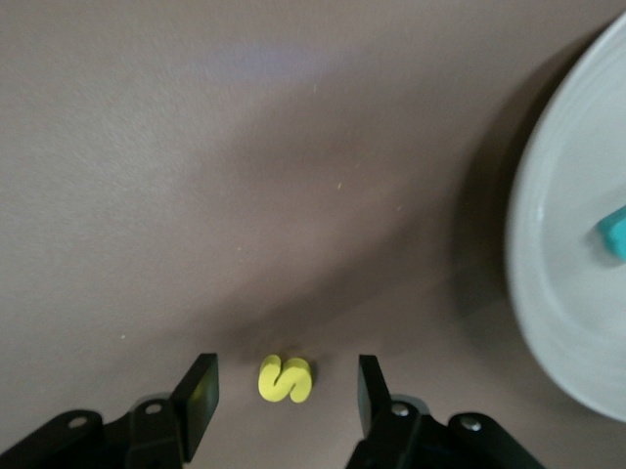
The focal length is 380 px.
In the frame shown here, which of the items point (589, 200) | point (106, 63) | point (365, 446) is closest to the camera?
point (365, 446)

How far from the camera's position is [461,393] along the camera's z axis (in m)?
0.188

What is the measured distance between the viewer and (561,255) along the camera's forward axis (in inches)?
6.64

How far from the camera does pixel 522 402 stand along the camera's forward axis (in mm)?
192

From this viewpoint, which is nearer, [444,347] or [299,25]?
[299,25]

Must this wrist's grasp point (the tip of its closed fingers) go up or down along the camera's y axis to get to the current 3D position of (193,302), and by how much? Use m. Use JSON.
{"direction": "up", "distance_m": 0.030}

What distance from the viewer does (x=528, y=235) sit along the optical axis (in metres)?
0.159

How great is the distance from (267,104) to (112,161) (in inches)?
2.63

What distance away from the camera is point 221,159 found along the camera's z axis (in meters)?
0.155

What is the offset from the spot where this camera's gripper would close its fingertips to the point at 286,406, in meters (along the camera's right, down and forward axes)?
(-0.004, 0.024, 0.020)

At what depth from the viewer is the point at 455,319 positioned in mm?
178

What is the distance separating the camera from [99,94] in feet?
0.479

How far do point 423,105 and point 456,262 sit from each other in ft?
0.232

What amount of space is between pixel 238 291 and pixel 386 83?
108 mm

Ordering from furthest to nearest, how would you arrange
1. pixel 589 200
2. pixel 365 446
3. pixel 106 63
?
pixel 589 200 → pixel 106 63 → pixel 365 446

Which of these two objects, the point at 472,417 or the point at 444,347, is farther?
the point at 444,347

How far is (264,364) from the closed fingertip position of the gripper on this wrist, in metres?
0.016

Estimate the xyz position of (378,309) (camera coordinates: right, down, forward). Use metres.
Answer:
(0.029, 0.034, 0.175)

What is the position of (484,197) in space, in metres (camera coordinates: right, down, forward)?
(0.074, -0.017, 0.165)

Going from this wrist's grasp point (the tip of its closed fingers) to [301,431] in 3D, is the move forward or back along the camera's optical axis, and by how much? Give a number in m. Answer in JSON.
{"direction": "forward", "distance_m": 0.024}

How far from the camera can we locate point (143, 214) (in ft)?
0.518

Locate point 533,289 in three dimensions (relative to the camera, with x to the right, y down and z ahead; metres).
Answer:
(0.096, 0.024, 0.166)

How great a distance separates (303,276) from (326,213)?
30 mm

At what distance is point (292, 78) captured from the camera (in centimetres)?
14.9

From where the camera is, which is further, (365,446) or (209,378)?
(209,378)

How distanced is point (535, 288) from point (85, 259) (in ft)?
0.645

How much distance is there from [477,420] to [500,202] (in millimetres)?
98
